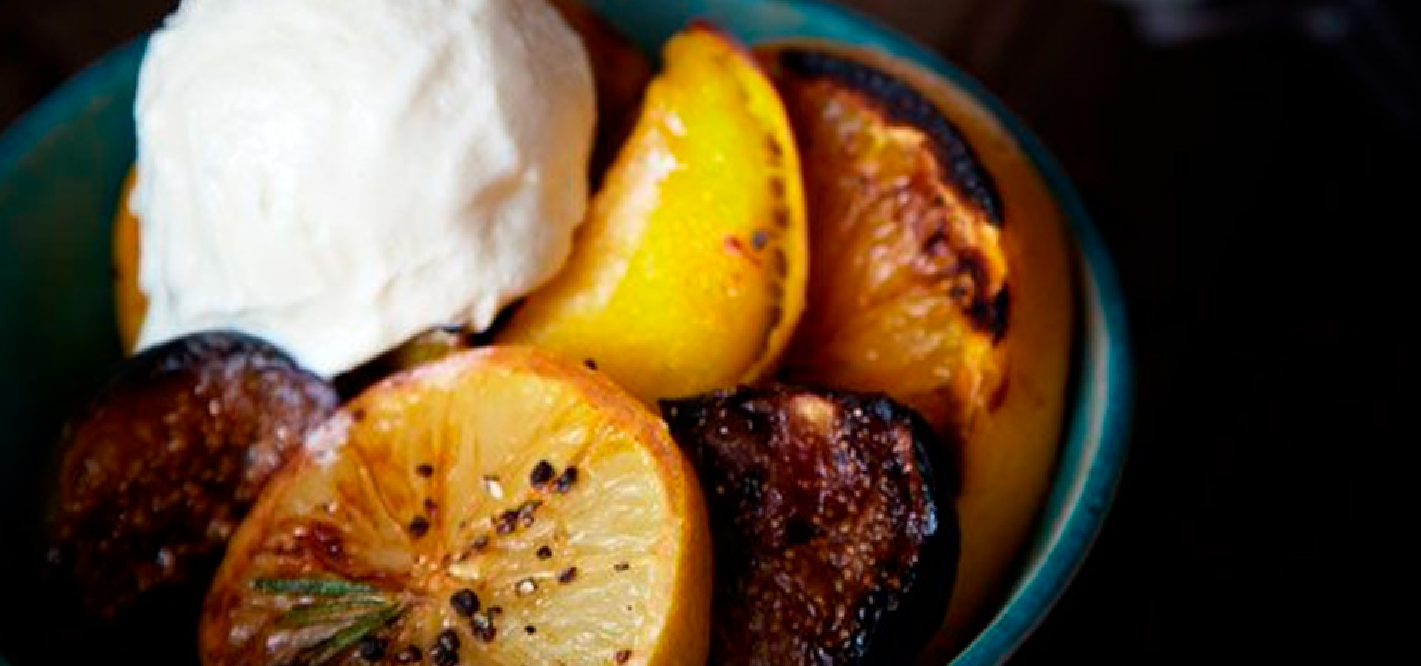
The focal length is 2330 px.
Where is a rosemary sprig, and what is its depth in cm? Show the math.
Position in the image: (313, 588)
Edges: (252, 585), (378, 589)
Size in pixels = sqrt((378 - 252)**2 + (589 - 585)**2) = 126 px
True size ~ 1.4 cm
Depth = focal length * true size / size in pixels = 2330 * 1.4 / 126 = 25.9 cm
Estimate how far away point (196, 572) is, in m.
0.272
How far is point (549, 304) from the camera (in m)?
0.284
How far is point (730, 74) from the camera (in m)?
0.291
